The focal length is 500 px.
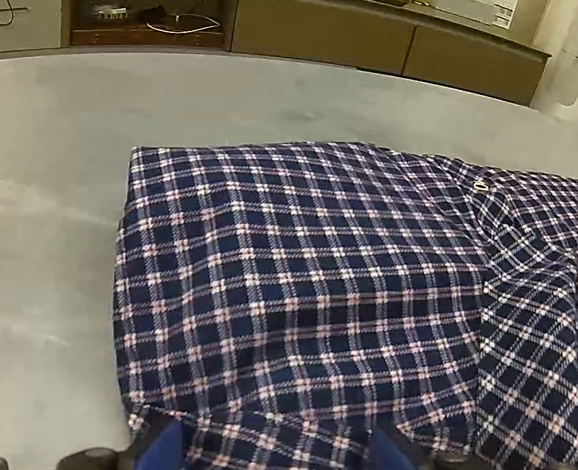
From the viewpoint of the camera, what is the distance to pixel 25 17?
1.25 meters

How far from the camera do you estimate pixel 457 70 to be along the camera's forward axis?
5.587ft

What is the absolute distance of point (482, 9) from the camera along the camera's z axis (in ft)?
5.86

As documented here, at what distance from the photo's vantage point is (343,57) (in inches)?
62.63

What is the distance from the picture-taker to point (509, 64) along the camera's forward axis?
172.1 cm

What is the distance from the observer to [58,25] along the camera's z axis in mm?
1297

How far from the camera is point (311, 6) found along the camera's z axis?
146.2 cm

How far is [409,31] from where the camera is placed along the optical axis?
157.7cm
